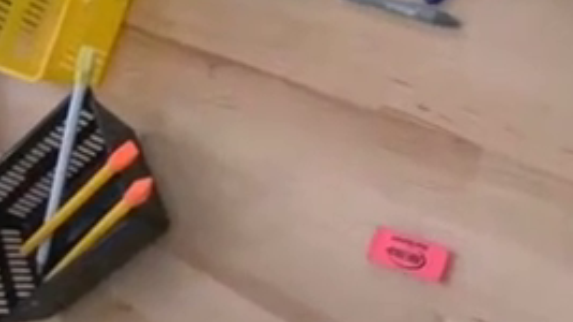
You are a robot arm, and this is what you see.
Give the depth of the point at (408, 310) relative to the camera. (in cm) -> About 38 cm
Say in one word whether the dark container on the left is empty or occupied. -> Occupied
which is nearer, the point at (22, 303) or the pink eraser at (413, 256) -> The pink eraser at (413, 256)
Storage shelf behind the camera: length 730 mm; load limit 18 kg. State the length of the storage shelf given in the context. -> 730 mm
How long would a straight line from the point at (419, 181) to the pink eraser at (413, 256) be? (in cm) -> About 4 cm
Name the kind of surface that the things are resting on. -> A light wooden surface
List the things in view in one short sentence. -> There is a black basket holding pencils with eraser caps, part of a yellow basket, a pink eraser and part of a grey pen-like object.
Which of these two is further from the camera: the point at (402, 22), the point at (501, 250)? -> The point at (402, 22)
